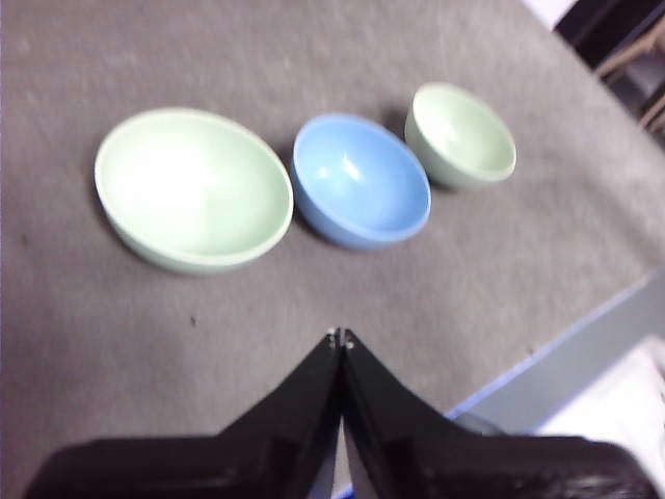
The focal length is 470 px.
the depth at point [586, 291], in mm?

564

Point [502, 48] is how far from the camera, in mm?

840

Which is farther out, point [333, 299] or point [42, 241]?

point [333, 299]

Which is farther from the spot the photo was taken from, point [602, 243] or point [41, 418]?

point [602, 243]

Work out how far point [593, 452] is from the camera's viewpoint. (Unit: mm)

55

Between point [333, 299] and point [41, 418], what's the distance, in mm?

220

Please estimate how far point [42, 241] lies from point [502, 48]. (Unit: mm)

793

